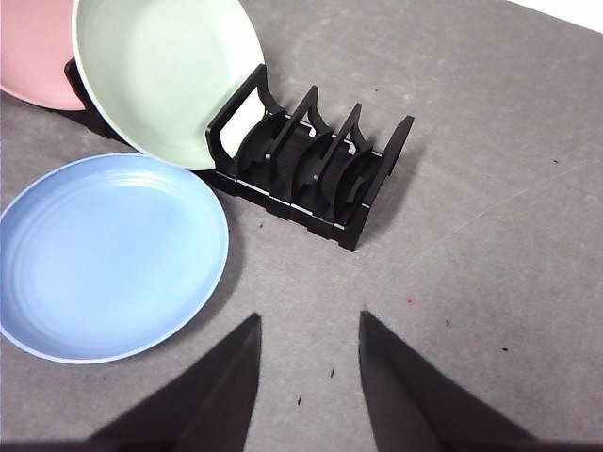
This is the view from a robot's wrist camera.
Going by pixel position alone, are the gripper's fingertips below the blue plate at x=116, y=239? yep
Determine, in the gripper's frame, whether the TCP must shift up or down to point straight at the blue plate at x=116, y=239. down
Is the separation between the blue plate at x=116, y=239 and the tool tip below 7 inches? nope
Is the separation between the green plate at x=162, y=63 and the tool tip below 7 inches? nope
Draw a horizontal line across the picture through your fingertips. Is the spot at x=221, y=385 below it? yep
